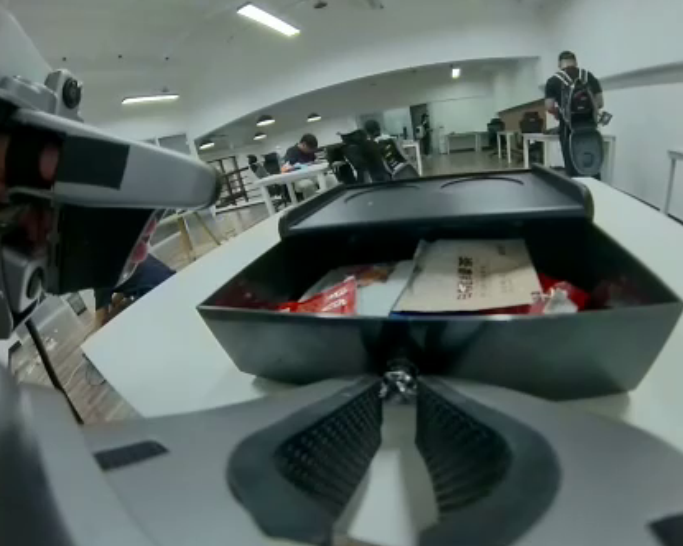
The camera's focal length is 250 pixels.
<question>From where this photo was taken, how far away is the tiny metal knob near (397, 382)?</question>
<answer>about 4.3 inches</answer>
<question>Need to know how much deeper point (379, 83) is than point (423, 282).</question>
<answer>about 147.9 inches</answer>
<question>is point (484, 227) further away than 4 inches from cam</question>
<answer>yes</answer>
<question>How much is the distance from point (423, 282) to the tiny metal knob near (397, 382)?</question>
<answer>about 2.7 inches</answer>
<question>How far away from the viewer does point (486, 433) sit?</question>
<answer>about 2.4 inches</answer>
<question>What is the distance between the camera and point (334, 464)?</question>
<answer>about 3.3 inches</answer>
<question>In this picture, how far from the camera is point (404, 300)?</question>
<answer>about 5.8 inches</answer>
